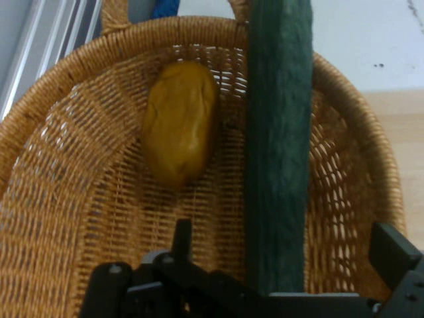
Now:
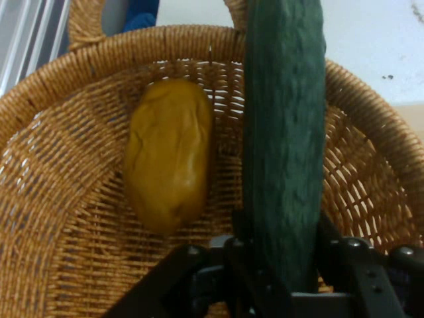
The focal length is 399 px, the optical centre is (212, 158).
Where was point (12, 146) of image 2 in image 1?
[54, 111]
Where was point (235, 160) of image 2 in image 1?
[236, 133]
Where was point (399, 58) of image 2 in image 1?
[393, 48]
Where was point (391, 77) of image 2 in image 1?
[382, 65]
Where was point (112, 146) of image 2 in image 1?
[134, 116]
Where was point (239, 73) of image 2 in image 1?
[240, 57]
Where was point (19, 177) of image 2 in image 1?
[59, 137]
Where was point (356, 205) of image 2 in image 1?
[333, 173]
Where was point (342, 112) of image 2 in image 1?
[322, 94]
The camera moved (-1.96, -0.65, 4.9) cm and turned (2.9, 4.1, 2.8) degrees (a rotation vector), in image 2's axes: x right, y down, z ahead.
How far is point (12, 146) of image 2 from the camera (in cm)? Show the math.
Match in image 1: (54, 111)
Lens distortion: small
Corrected for the turn = (54, 111) rotated by (-2.9, -4.1, -2.8) degrees = (19, 139)
Shift in x = 19 - 12 = 7 px, too small to triangulate
Estimated depth: about 23.9 cm
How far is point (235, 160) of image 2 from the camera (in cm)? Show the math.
Match in image 1: (236, 133)
Lens distortion: small
Corrected for the turn = (236, 133) rotated by (-2.9, -4.1, -2.8) degrees = (207, 153)
Shift in x = 207 - 235 = -28 px
Pixels from centre = 207 - 212 = -5 px
Depth = (focal length * move right - pixels from centre * move ahead) / shift = (399 * (-1.96) - (-5) * 4.9) / (-28) = (-782.04 - (-24.5)) / (-28) = -757.54 / (-28) = 27.1 cm
